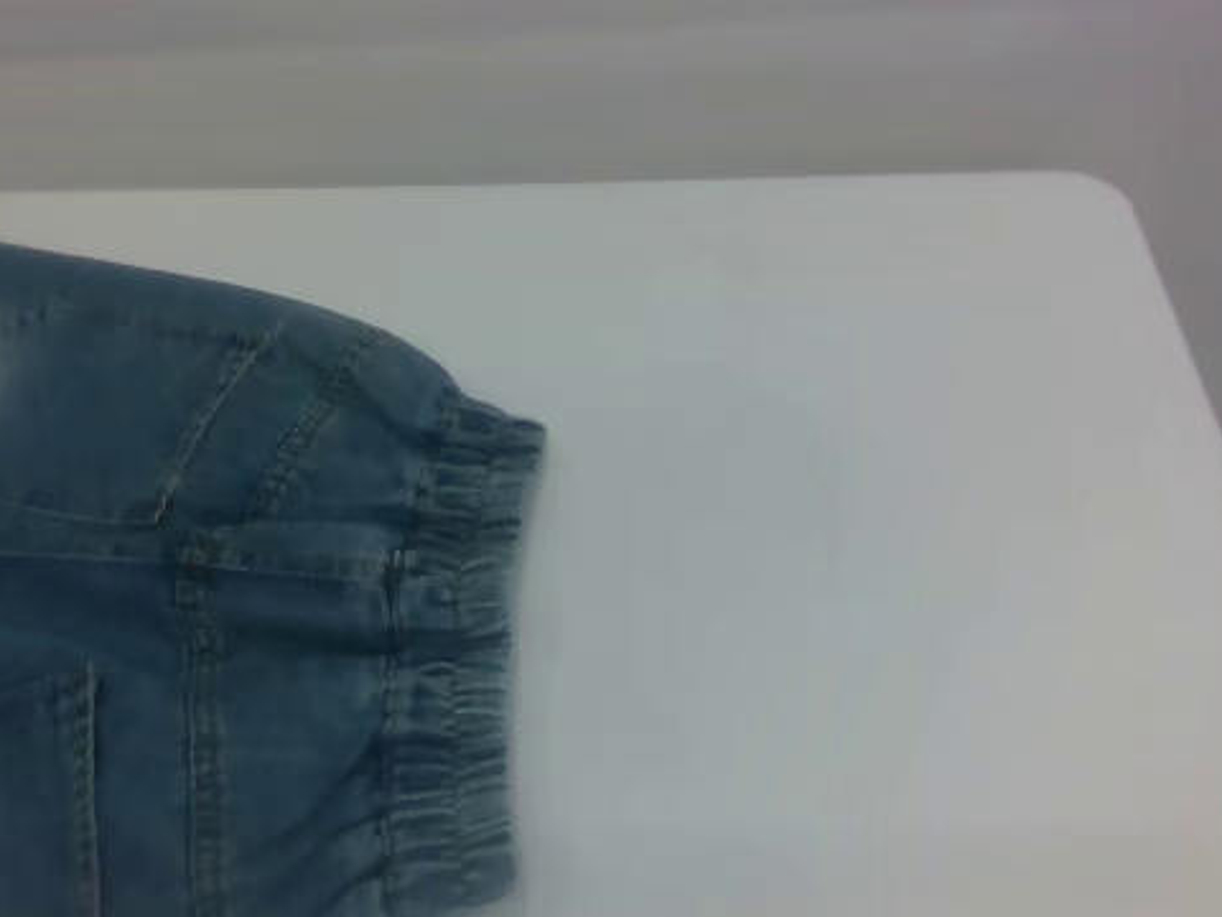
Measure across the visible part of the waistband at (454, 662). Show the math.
Physical span ≈ 4.0 cm
Edges: (392, 658), (509, 666)
Span in the image = sqrt((509 - 392)^2 + (666 - 658)^2) = 117 px
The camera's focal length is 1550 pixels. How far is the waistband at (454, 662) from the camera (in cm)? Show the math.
Depth = focal length * physical span / span in the image = 1550 * 4.0 / 117 = 53.0 cm
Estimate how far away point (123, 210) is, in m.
0.717
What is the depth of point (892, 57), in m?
0.683
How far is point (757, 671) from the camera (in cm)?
53.1
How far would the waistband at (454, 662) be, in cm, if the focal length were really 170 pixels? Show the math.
Depth = focal length * physical span / span in the image = 170 * 4.0 / 117 = 5.8 cm
